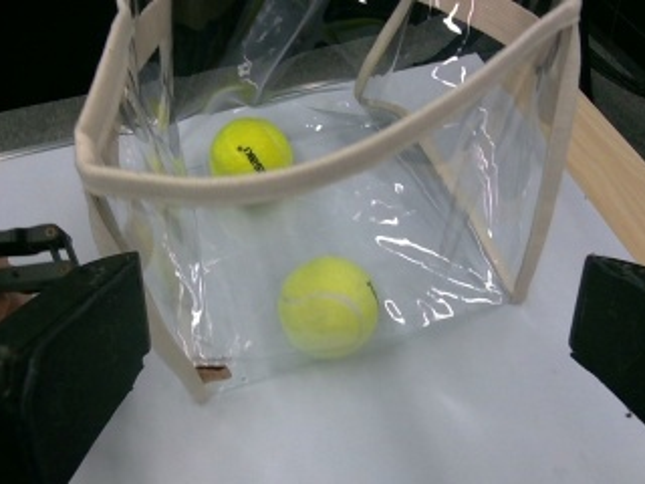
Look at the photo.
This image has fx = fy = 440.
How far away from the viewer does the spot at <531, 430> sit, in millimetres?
~286 millimetres

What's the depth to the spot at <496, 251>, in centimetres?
~35.2 centimetres

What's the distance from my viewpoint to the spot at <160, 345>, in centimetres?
~20.6 centimetres

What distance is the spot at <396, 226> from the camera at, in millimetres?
~370 millimetres

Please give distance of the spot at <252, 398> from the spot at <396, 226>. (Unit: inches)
~7.0 inches

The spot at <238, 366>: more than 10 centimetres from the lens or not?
yes

